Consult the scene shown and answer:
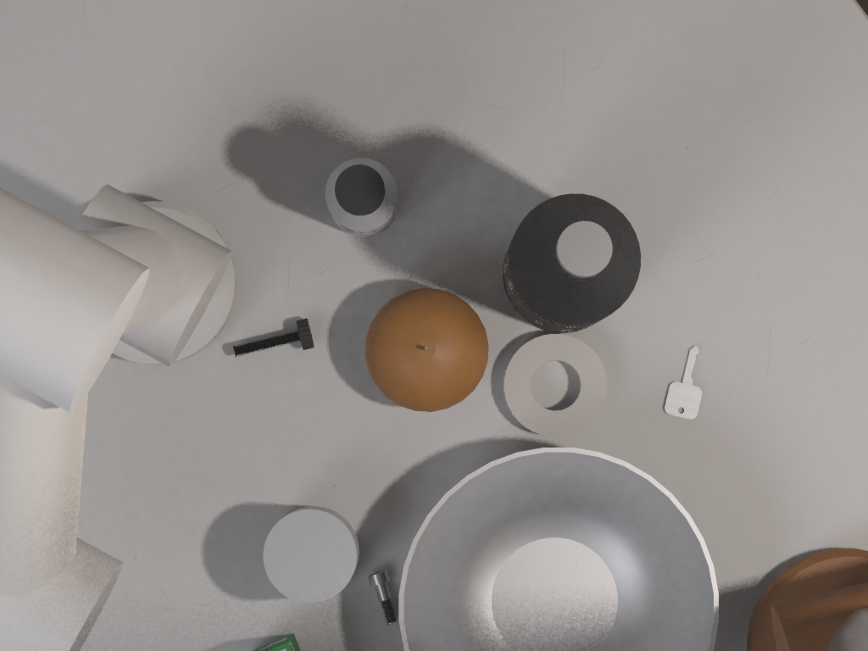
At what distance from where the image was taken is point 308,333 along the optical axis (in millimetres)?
2027

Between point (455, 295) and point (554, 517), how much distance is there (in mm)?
156

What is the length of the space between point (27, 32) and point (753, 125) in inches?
18.35

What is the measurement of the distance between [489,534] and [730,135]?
0.296m

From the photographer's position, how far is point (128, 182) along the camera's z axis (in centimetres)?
204.9

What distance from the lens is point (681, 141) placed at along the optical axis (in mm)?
2050

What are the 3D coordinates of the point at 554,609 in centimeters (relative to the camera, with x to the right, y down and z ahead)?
(7.6, 18.0, 203.7)

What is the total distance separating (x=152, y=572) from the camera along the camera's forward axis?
204.2 cm

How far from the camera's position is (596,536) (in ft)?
6.680

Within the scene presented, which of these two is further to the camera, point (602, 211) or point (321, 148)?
point (321, 148)

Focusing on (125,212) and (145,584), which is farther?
(145,584)

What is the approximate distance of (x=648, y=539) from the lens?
2.020m

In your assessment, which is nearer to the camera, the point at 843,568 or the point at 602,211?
the point at 602,211

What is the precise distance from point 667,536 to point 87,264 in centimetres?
61.4

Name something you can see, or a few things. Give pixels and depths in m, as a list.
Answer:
- bottle [362, 197]: 1.928 m

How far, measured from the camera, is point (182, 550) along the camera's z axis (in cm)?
204.2

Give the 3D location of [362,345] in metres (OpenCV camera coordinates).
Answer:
(-0.045, 0.013, 2.046)

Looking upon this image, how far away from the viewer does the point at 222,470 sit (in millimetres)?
2043
